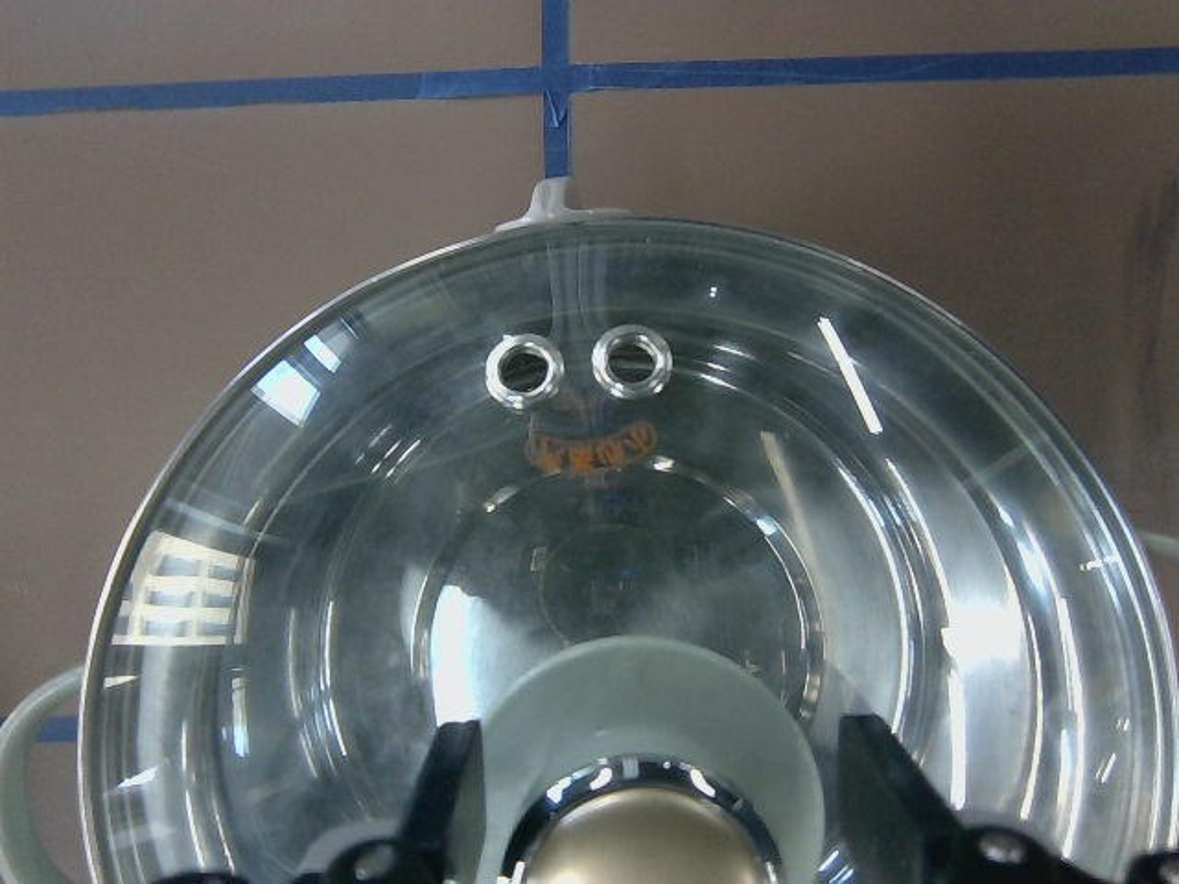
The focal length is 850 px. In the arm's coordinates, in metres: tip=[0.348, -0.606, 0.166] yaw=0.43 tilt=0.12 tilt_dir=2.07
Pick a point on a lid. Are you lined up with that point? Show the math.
Lid: at (498, 372)
Going straight down, the gripper lands at: (658, 756)
Gap right in the image ≈ -0.037 m
Gap up in the image ≈ 0.078 m
Image right, in the arm's axes = (cos(yaw), sin(yaw)) = (cos(0.43), sin(0.43)) = (0.909, 0.417)
Image up, in the arm's axes = (-sin(yaw), cos(yaw)) = (-0.417, 0.909)
Move = gap right * image right + gap up * image up = -0.037 * (0.909, 0.417) + 0.078 * (-0.417, 0.909) = (-0.066, 0.055) m
Target = tip + move = (0.348, -0.606) + (-0.066, 0.055) = (0.282, -0.551) m
Distance to move = sqrt((-0.066)^2 + 0.055^2) = 0.086 m
Lined up (within 0.02 m)? 0.086 >= 0.02, so no
